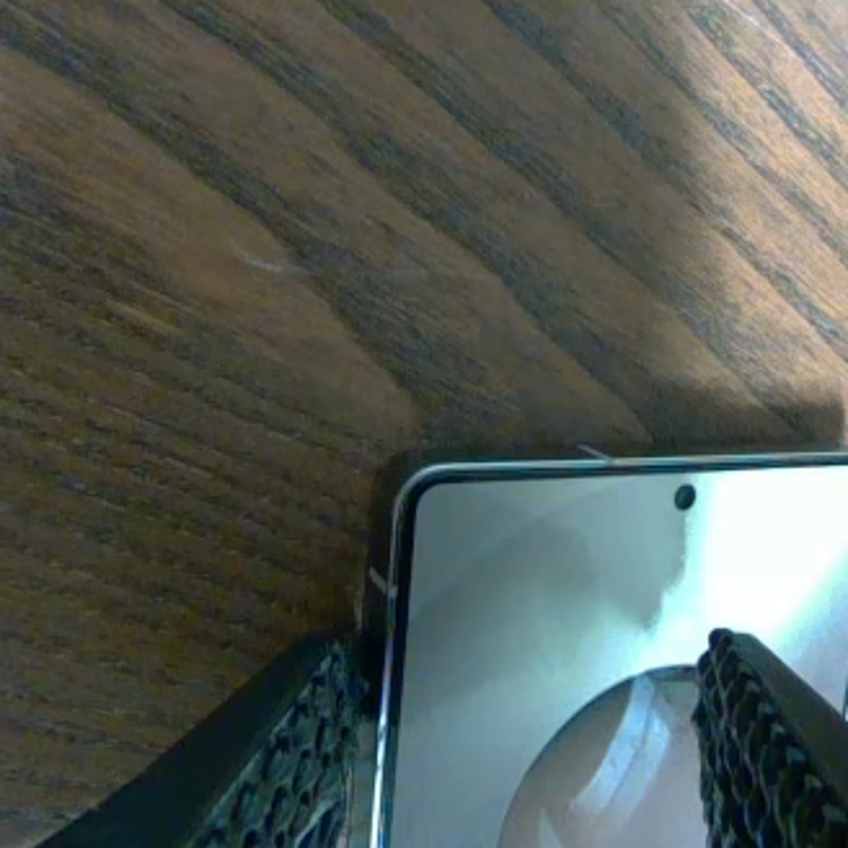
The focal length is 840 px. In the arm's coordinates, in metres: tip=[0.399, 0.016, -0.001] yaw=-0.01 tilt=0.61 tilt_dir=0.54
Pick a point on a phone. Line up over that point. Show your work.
Phone: at (562, 572)
Where the gripper would land: (494, 659)
Offset right in the picture ≈ 0.008 m
Offset up in the picture ≈ 0.009 m
Picture right, in the arm's axes = (cos(yaw), sin(yaw)) = (cos(-0.01), sin(-0.01)) = (1.000, -0.010)
Picture up, in the arm's axes = (-sin(yaw), cos(yaw)) = (0.010, 1.000)
Move = offset right * picture right + offset up * picture up = 0.008 * (1.000, -0.010) + 0.009 * (0.010, 1.000) = (0.008, 0.009) m
Goal = tip + move = (0.399, 0.016) + (0.008, 0.009) = (0.407, 0.025) m
Distance to move = sqrt(0.008^2 + 0.009^2) = 0.012 m
Lined up to begin with (within 0.02 m)? 0.012 < 0.02, so yes
